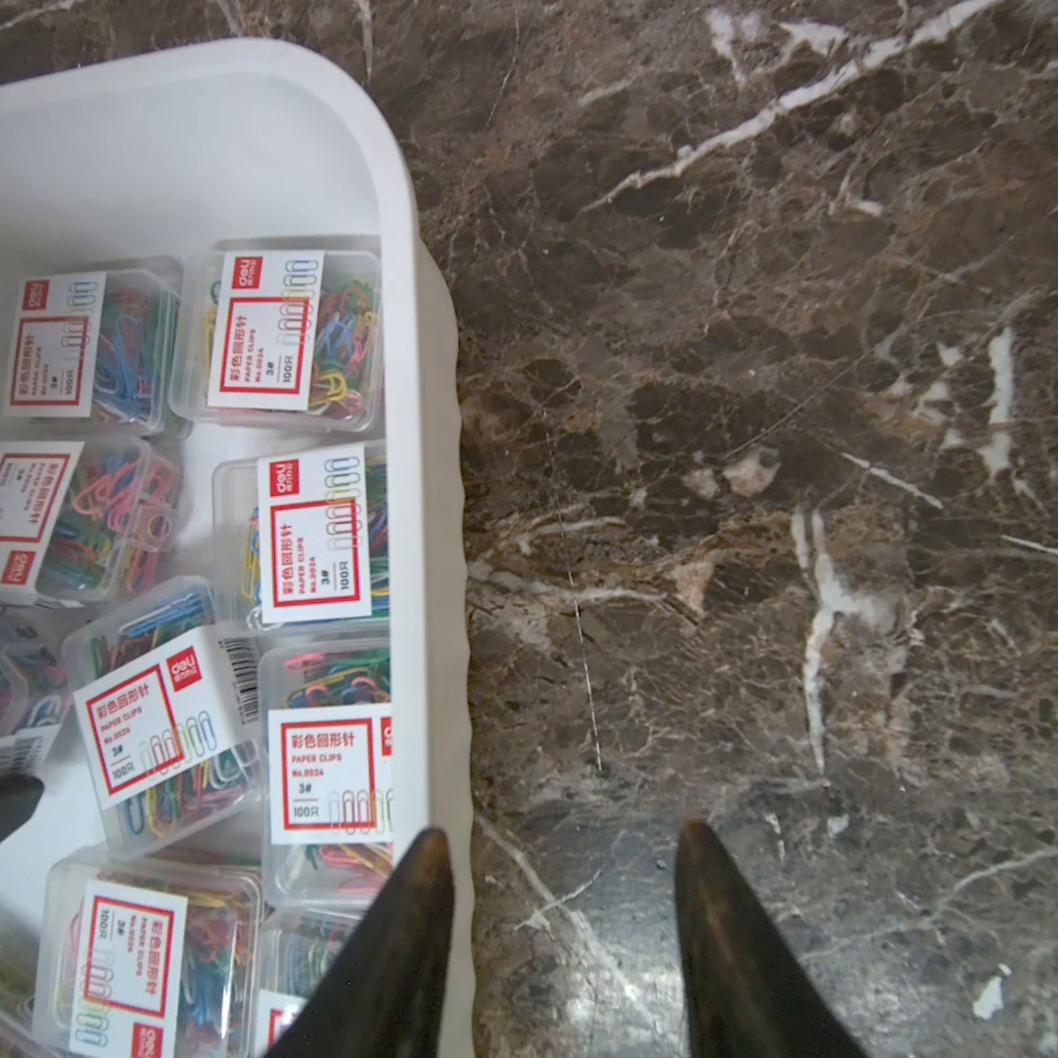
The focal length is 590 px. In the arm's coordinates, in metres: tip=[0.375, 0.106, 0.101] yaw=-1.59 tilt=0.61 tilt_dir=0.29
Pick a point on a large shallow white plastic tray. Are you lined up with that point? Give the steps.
Large shallow white plastic tray: pixel (169, 152)
Where the gripper would land if lowered straight down: (626, 738)
Gap right in the picture ≈ -0.121 m
Gap up in the picture ≈ 0.154 m
Picture right, in the arm's axes = (cos(yaw), sin(yaw)) = (cos(-1.59), sin(-1.59)) = (-0.019, -1.000)
Picture up, in the arm's axes = (-sin(yaw), cos(yaw)) = (1.000, -0.019)
Move = gap right * picture right + gap up * picture up = -0.121 * (-0.019, -1.000) + 0.154 * (1.000, -0.019) = (0.156, 0.118) m
Goal = tip + move = (0.375, 0.106) + (0.156, 0.118) = (0.531, 0.224) m
Distance to move = sqrt(0.156^2 + 0.118^2) = 0.196 m
Lined up (within 0.02 m)? 0.196 >= 0.02, so no
